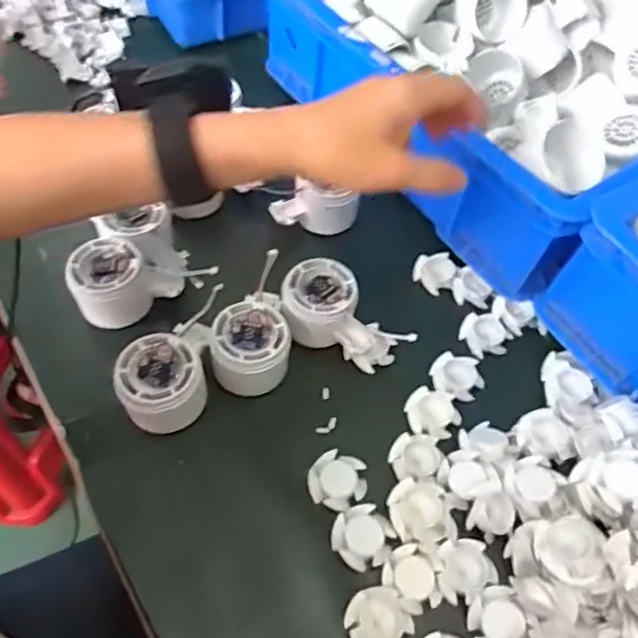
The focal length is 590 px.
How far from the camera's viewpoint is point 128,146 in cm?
30.6

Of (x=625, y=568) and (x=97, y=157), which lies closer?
(x=97, y=157)

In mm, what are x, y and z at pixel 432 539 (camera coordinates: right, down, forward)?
(76, 148, 394)

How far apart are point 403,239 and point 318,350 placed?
0.214m

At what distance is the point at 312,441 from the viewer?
0.443m

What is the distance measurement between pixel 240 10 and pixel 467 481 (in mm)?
554

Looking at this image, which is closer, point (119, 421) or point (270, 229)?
point (119, 421)

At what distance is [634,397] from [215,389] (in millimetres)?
314

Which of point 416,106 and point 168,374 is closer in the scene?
point 416,106

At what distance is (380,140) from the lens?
1.057 feet

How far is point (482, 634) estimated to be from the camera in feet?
1.214

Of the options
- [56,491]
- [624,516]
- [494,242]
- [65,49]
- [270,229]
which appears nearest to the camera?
[624,516]

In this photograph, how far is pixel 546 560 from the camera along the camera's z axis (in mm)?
367

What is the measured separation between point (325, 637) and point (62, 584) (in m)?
0.289

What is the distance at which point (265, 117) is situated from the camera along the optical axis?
0.319 meters

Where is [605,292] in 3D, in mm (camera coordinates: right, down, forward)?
(213, -20, 437)

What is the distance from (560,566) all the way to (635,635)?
6.3 cm

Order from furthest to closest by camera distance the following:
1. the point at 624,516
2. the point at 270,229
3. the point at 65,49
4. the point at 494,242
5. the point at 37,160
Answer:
the point at 65,49 → the point at 270,229 → the point at 494,242 → the point at 624,516 → the point at 37,160

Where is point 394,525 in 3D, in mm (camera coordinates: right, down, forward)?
(51, 141, 401)

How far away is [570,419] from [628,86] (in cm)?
32.1

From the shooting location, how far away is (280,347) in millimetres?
425

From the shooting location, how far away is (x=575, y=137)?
597 mm

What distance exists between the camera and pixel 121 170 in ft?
1.026
